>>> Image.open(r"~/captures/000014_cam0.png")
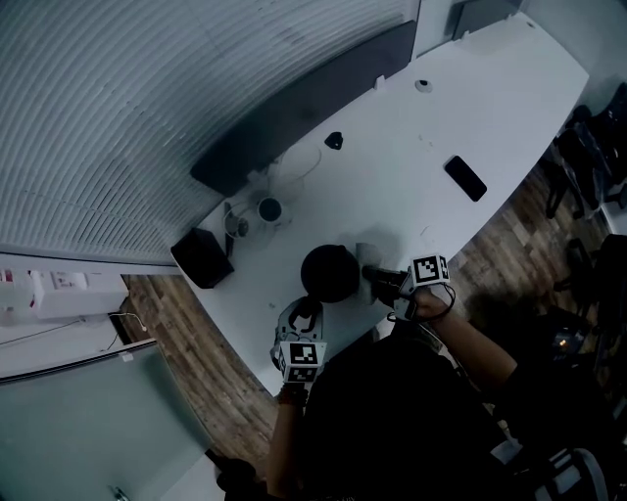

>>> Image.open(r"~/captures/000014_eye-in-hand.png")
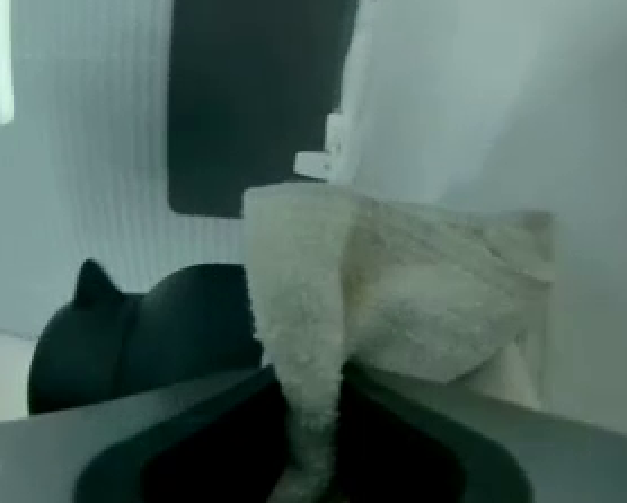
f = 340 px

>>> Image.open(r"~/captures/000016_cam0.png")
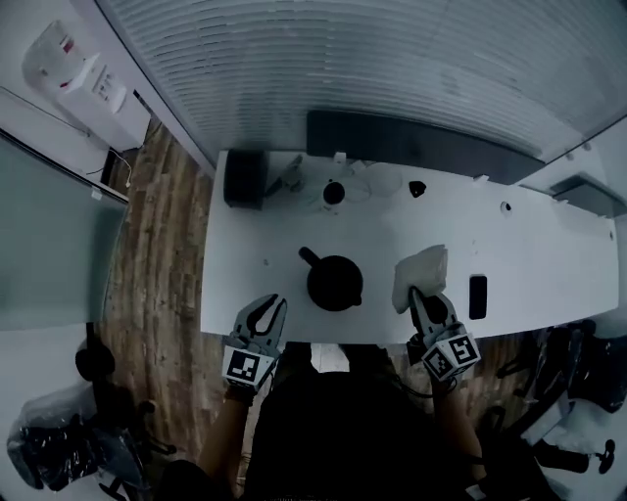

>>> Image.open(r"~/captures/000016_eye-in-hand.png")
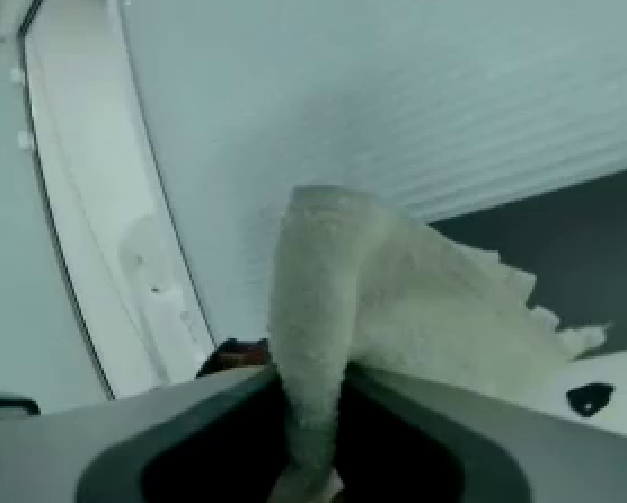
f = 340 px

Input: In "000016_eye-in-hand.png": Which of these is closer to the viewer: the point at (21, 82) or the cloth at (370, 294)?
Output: The cloth at (370, 294).
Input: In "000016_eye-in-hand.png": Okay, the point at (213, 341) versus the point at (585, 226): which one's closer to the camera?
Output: The point at (585, 226).
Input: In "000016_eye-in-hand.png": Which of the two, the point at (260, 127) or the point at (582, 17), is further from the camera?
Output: The point at (260, 127).
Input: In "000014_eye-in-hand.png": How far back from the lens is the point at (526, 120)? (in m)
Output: Approximately 0.134m.
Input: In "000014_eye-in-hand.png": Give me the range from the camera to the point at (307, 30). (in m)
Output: Approximately 0.403m.
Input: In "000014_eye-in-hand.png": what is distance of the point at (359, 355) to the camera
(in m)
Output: Approximately 0.106m.
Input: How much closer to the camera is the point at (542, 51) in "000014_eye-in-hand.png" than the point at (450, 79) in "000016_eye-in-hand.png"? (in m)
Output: 0.314m.
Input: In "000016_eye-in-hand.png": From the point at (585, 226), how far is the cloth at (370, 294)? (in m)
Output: Approximately 0.422m.
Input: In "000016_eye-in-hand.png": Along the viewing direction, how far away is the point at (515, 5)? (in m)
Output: Approximately 0.354m.
